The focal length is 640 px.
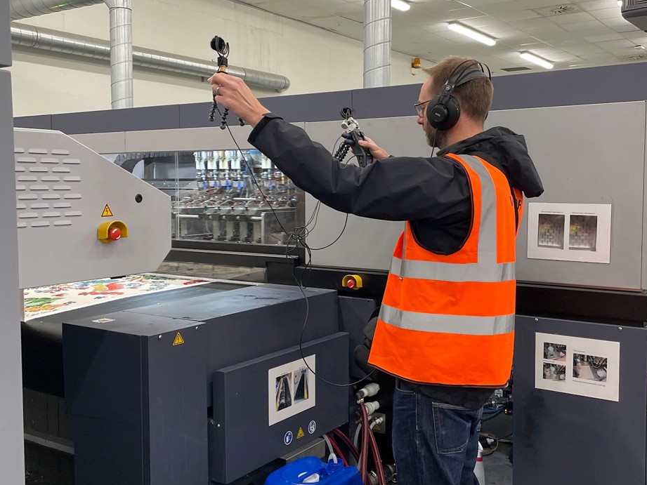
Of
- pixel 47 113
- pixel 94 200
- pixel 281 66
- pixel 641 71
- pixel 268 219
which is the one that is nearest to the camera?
pixel 94 200

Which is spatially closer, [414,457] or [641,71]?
[414,457]

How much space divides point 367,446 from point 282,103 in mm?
1610

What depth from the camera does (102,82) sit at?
6449 millimetres

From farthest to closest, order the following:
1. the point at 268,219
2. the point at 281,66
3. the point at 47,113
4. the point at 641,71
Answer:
1. the point at 281,66
2. the point at 47,113
3. the point at 268,219
4. the point at 641,71

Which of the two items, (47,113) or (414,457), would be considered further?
(47,113)

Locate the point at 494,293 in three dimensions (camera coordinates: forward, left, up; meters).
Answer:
(1.55, -0.41, -0.12)

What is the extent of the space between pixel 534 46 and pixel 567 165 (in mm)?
8657

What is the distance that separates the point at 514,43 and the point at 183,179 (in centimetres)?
770

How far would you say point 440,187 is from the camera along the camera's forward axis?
57.6 inches

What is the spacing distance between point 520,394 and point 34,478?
1.76 metres

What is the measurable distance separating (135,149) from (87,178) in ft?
5.68

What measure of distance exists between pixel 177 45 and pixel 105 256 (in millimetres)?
6139

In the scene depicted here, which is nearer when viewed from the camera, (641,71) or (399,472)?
(399,472)

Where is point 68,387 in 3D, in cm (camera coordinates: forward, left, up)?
(174, 69, -39)

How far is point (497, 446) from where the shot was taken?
3.22m

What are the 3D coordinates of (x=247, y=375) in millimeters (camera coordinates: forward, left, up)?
(1845, 217, -383)

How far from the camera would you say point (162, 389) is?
162 centimetres

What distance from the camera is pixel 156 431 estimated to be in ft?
5.28

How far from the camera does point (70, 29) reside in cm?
611

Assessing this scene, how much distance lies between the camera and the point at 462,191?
4.88ft

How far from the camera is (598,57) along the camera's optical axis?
10457 mm

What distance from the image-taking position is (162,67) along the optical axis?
6.72m
